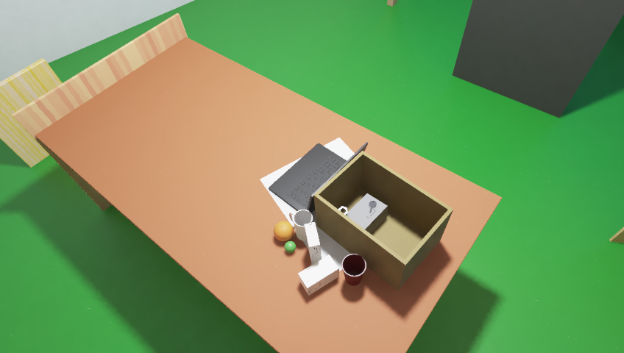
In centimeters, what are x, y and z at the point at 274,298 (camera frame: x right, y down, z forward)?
(-13.1, 42.2, 136.1)

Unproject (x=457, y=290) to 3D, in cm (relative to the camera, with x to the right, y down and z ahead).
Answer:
(75.3, 59.3, 203.3)

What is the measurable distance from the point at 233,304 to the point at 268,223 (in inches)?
12.95

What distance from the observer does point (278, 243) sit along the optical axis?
1.486 m

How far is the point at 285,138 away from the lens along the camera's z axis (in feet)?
5.902

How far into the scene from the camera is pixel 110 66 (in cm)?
205.5

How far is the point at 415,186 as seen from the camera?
1.333 m

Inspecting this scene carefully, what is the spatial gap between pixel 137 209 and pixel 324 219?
0.793 meters

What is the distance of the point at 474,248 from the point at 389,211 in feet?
2.970

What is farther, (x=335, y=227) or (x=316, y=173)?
(x=316, y=173)

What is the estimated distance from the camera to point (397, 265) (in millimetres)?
1212

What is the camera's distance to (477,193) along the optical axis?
1.559 m

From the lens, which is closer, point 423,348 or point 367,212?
point 367,212

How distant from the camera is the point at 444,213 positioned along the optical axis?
1302 millimetres

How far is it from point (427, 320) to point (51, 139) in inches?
80.42

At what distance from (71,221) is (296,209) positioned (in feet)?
5.590

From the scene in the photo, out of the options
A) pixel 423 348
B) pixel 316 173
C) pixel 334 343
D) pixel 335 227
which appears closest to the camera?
pixel 334 343

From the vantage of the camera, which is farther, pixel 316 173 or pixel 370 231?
pixel 316 173

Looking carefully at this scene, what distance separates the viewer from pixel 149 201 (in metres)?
1.641

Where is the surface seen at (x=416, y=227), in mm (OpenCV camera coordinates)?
(393, 193, 1482)

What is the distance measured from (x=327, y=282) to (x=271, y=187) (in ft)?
1.544

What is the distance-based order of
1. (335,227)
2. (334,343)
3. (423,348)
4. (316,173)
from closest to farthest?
(334,343) → (335,227) → (316,173) → (423,348)

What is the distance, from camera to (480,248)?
7.100ft
